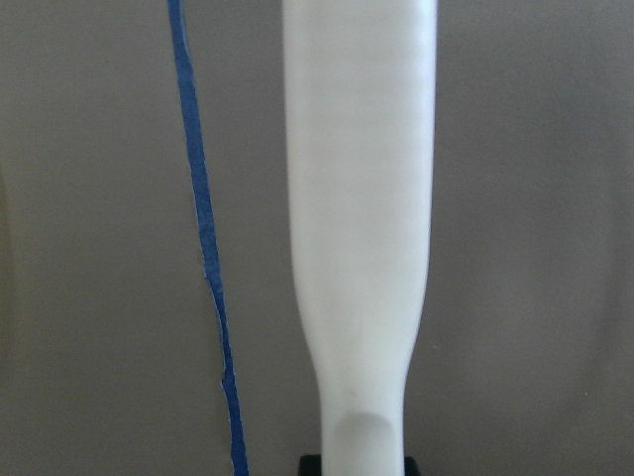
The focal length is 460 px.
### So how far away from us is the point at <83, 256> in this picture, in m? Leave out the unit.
0.280

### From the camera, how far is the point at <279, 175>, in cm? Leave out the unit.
25.9

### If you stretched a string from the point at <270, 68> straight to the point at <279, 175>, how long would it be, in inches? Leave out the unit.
2.3

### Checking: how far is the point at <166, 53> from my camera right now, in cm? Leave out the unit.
25.7

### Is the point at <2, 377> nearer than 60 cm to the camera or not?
yes

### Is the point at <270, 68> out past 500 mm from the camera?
no

